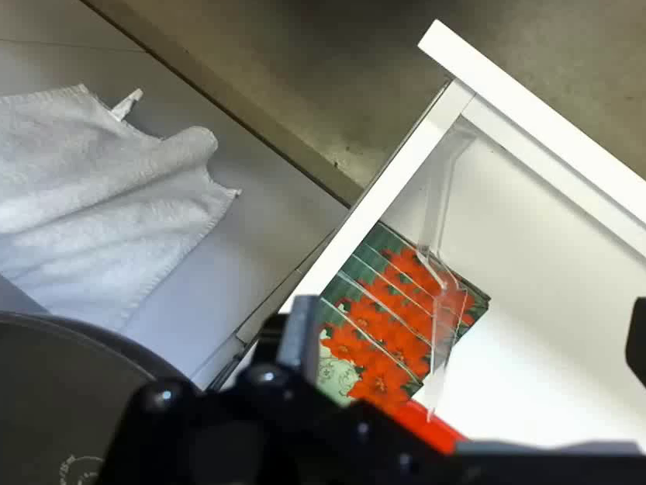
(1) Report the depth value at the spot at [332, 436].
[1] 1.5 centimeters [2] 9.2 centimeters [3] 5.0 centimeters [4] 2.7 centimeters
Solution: [2] 9.2 centimeters
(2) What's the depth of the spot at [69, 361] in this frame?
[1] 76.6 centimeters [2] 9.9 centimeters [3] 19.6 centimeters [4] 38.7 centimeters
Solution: [4] 38.7 centimeters
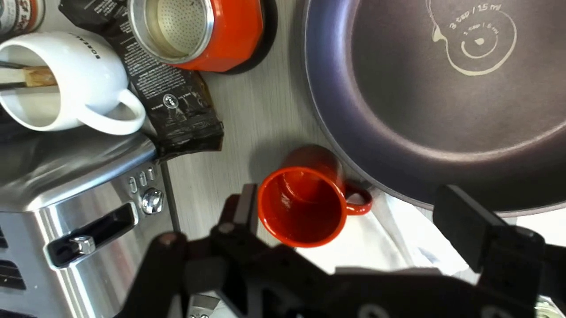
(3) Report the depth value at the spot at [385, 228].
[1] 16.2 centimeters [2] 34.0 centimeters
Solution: [2] 34.0 centimeters
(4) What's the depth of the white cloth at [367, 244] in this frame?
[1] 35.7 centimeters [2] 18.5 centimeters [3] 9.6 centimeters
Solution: [1] 35.7 centimeters
